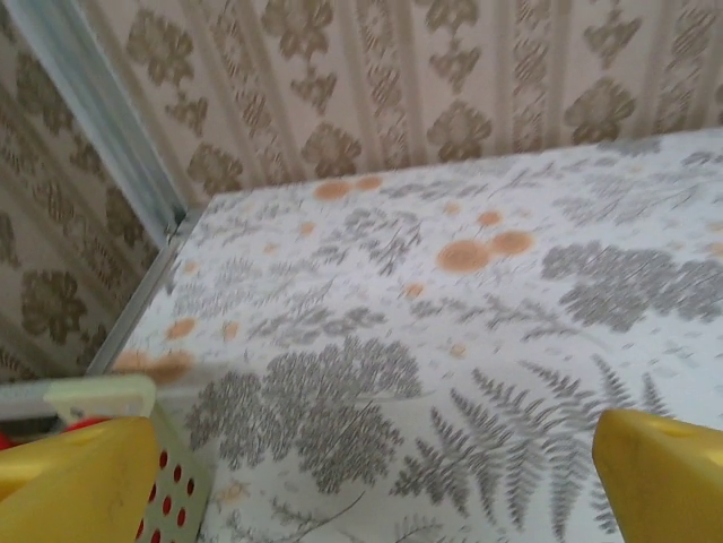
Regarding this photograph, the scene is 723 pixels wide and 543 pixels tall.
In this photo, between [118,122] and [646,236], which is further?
[118,122]

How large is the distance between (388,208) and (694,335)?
10.32 inches

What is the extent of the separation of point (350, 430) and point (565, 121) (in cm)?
38.2

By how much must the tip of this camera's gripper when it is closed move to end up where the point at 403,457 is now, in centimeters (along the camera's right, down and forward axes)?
(1.9, 6.8, 14.9)

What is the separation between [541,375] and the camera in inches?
10.38

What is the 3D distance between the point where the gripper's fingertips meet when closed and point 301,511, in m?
0.17

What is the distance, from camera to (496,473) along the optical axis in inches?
8.93

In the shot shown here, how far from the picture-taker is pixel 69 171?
0.42 metres

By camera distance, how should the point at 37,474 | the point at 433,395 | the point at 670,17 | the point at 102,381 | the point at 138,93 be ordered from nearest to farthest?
the point at 37,474 < the point at 102,381 < the point at 433,395 < the point at 670,17 < the point at 138,93

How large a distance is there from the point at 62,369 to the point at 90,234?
0.440ft

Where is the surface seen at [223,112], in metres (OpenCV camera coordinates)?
(-0.153, -0.171, 0.470)

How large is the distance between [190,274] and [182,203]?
168 millimetres

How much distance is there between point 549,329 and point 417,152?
0.27m

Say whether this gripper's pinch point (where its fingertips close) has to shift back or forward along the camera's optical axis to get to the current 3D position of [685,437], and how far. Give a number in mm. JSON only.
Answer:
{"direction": "back", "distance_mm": 18}

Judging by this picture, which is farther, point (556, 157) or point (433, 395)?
point (556, 157)

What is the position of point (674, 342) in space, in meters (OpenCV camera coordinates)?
(0.187, 0.042, 0.263)

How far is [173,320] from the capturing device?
0.37 m

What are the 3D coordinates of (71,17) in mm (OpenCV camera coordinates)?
(-274, -238, 407)

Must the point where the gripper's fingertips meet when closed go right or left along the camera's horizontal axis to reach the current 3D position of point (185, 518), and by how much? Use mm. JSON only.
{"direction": "left", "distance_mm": 92}

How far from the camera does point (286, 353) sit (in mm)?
316

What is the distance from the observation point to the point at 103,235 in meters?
0.46

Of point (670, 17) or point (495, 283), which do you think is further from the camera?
point (670, 17)

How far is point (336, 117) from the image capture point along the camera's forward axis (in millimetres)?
466

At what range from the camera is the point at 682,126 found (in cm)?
44.9

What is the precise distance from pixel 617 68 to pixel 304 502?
45.8cm

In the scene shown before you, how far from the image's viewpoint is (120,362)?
341mm

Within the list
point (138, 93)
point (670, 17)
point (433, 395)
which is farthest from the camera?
point (138, 93)
